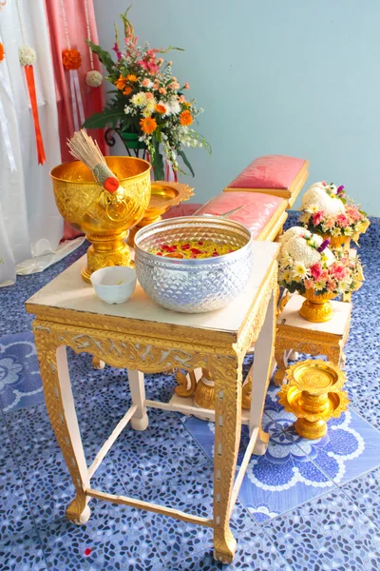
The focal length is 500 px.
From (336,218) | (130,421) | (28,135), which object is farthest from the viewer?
(28,135)

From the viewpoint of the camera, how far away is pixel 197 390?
1.66 meters

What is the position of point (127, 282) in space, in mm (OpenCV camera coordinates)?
(-124, -7, 988)

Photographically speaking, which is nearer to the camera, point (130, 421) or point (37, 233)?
point (130, 421)

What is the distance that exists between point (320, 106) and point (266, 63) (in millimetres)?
383

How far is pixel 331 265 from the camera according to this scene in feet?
5.52

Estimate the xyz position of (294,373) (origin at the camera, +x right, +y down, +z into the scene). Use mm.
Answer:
(333, 279, 1574)

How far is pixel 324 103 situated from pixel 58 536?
7.99 feet

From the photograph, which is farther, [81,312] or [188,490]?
[188,490]

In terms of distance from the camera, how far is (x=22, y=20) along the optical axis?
8.08 ft

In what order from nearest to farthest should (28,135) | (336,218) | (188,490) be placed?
(188,490) → (336,218) → (28,135)

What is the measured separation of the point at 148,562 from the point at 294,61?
249cm

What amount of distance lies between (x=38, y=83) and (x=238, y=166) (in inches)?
48.4

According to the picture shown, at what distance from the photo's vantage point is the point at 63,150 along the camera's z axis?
3.00 metres

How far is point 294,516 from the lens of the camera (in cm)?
132

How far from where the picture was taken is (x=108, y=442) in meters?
1.45

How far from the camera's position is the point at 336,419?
1669 millimetres

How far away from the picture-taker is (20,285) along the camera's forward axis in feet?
8.50

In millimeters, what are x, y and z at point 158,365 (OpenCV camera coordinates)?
(-64, 161, 997)

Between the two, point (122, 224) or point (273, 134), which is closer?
point (122, 224)

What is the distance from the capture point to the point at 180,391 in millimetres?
1706

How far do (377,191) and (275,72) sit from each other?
88cm

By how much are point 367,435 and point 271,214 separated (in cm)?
82
